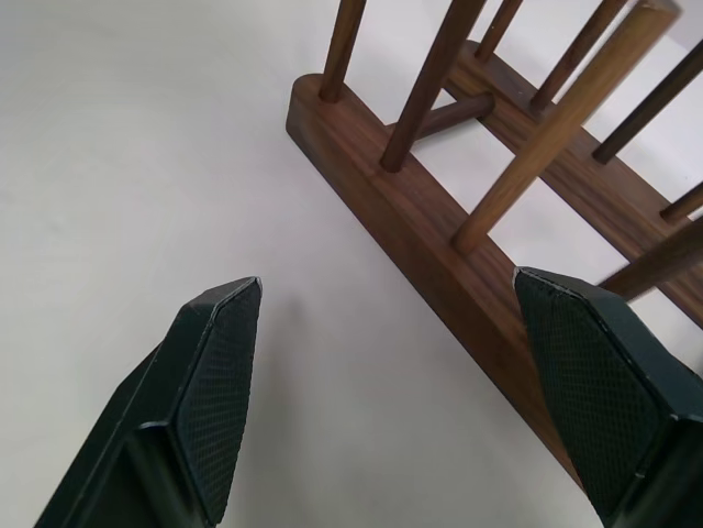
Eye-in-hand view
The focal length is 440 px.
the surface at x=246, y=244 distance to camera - 14.4 cm
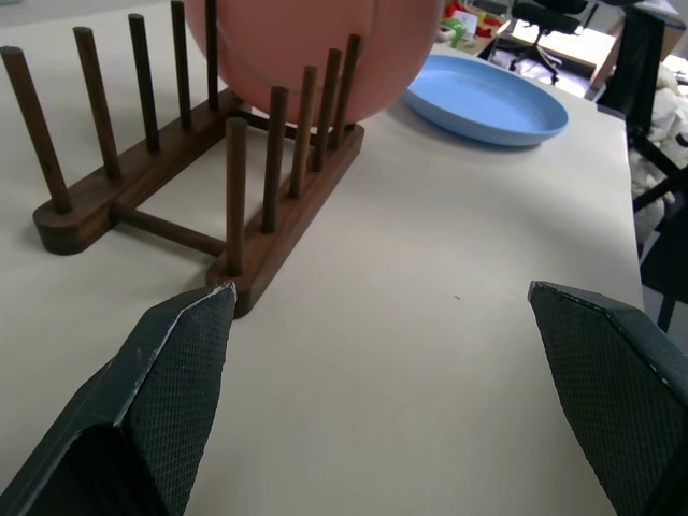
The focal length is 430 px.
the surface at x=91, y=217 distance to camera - 19.6 cm
